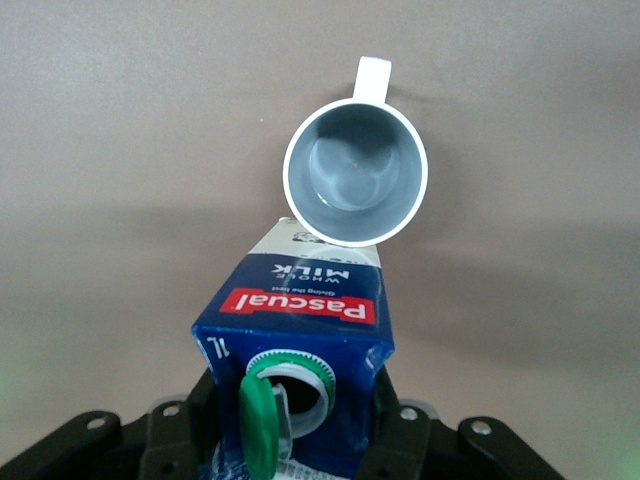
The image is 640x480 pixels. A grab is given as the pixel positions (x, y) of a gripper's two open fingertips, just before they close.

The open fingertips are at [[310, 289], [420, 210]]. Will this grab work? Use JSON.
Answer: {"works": false, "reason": "slips"}

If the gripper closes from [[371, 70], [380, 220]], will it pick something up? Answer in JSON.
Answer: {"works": false, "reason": "too_narrow"}

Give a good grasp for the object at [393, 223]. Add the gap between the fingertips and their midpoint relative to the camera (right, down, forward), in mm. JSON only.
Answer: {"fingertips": [[321, 96], [425, 200]], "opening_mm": 90, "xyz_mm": [32, -58, 238]}

